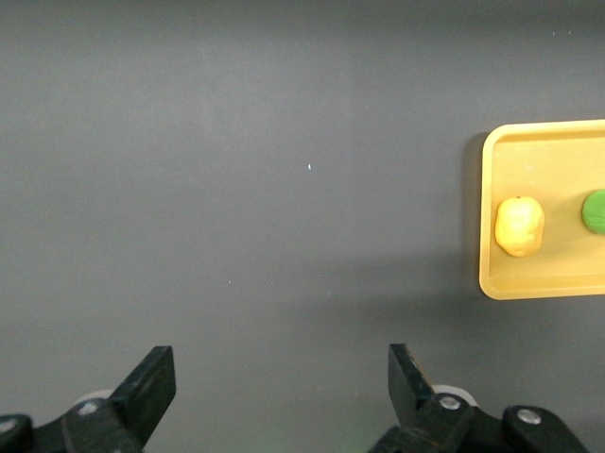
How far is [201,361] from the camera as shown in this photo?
1.955ft

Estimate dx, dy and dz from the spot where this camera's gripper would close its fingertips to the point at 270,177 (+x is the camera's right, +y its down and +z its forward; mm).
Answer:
(-42, -142, 387)

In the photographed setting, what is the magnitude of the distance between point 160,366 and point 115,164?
493 mm

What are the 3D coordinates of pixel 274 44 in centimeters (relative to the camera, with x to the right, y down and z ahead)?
(-4.4, -26.7, 52.3)

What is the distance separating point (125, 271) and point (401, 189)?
44.7cm

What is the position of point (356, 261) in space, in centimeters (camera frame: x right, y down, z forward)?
(8.0, 4.9, 57.3)

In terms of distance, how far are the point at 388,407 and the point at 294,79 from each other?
54.5cm

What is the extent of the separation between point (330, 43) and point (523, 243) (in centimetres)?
39.8

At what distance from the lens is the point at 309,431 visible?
616mm

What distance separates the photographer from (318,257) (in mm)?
571

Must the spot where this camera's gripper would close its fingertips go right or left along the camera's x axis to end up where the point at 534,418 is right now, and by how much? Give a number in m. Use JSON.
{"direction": "right", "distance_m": 0.070}

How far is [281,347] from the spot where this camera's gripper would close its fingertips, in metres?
0.448

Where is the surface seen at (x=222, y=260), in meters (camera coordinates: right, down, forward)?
(-0.129, 0.047, 0.570)

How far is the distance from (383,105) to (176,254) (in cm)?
38.6

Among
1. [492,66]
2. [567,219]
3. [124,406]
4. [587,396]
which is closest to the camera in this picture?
[124,406]

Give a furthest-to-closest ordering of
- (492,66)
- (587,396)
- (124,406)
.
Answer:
1. (587,396)
2. (492,66)
3. (124,406)

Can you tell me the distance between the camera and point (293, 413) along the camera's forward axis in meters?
0.611

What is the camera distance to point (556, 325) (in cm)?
59.2

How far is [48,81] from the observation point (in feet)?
1.729

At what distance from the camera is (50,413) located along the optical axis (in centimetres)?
60.7

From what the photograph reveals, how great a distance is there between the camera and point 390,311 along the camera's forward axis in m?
0.586

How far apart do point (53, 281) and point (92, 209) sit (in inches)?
5.34

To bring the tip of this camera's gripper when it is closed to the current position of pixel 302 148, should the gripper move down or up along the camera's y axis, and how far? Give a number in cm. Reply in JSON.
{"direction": "up", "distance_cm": 18.4}

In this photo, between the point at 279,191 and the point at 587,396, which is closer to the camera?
the point at 279,191

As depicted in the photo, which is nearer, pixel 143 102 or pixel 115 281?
pixel 143 102

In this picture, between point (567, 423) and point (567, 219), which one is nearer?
point (567, 219)

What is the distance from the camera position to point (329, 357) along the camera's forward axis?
596 mm
